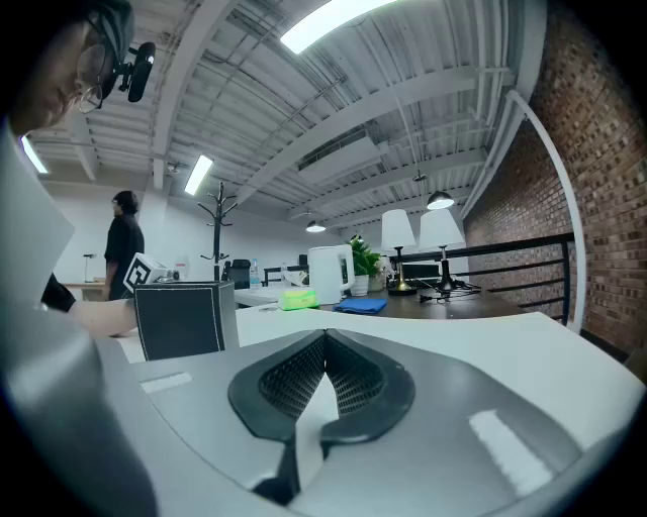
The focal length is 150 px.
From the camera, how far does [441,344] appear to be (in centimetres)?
17.7

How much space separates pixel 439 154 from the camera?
2442mm

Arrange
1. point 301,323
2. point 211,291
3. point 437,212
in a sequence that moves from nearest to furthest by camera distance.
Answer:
1. point 211,291
2. point 301,323
3. point 437,212

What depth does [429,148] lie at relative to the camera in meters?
2.338

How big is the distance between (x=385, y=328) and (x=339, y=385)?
0.757 feet

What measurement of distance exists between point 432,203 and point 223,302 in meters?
3.293

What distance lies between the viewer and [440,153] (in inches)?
94.99

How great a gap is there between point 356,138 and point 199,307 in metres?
2.783

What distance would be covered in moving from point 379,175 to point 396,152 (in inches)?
30.18

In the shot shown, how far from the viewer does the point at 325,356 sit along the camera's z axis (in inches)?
3.82

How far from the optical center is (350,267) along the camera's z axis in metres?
0.588

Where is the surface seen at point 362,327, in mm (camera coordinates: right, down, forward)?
(78, 151, 297)

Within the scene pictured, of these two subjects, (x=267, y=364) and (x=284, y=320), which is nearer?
(x=267, y=364)

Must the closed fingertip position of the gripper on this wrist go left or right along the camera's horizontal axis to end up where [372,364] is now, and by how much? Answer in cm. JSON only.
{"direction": "right", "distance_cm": 2.8}

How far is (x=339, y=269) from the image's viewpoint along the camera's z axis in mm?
603

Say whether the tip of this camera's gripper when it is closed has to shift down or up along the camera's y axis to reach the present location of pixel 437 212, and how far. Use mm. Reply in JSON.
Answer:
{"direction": "up", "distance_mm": 255}

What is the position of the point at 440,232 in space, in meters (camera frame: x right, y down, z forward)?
(0.513, -0.101, 0.584)

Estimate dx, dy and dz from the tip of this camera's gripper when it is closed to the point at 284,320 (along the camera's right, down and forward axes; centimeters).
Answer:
(-10.0, 11.9, 27.0)

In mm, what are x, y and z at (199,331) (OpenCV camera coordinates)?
(-116, 71, 109)

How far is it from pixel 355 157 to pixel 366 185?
128.4 centimetres

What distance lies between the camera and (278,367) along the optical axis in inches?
2.31

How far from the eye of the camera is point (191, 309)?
0.108 meters

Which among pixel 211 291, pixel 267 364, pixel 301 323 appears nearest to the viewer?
pixel 267 364

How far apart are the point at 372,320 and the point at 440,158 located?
3.891 m

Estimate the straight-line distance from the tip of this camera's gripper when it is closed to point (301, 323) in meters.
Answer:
0.273

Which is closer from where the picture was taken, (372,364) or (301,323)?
(372,364)
